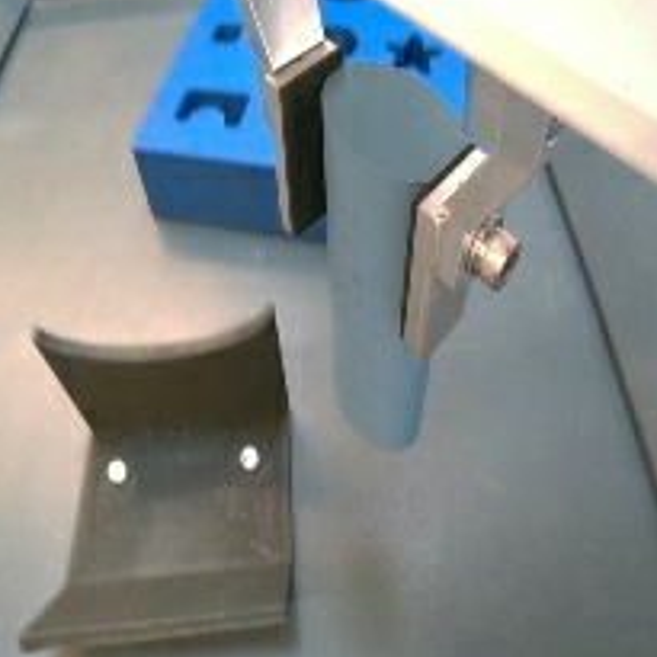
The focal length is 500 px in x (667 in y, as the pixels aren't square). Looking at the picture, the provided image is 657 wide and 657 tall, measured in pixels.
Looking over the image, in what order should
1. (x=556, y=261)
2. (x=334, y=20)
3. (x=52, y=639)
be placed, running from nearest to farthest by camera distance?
(x=52, y=639), (x=556, y=261), (x=334, y=20)

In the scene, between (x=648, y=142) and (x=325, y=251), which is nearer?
(x=648, y=142)

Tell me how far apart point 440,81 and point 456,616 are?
281 mm

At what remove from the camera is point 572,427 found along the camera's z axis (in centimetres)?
29.6

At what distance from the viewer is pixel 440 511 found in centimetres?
27.6

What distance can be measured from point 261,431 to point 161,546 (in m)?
0.07

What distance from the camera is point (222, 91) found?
385 mm

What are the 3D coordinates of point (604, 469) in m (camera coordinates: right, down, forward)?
(0.161, 0.062, 0.283)

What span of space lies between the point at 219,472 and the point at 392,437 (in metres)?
0.14

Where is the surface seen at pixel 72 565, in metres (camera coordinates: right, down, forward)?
(-0.137, 0.095, 0.265)

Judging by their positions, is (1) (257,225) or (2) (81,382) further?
(1) (257,225)

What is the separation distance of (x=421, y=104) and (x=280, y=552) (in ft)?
0.64

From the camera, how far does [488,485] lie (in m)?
0.28

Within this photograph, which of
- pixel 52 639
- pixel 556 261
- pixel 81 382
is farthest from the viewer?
pixel 556 261

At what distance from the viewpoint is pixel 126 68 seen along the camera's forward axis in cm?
49.5

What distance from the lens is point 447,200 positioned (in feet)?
0.36

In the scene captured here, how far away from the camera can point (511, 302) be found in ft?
1.12

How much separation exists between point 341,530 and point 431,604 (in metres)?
0.06

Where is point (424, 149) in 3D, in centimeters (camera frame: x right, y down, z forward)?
(2.3, -3.2, 12.1)

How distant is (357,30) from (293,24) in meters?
0.32

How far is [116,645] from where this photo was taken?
0.824 feet

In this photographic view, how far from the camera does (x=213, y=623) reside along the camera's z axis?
22.0cm

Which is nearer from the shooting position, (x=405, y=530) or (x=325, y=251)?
(x=405, y=530)
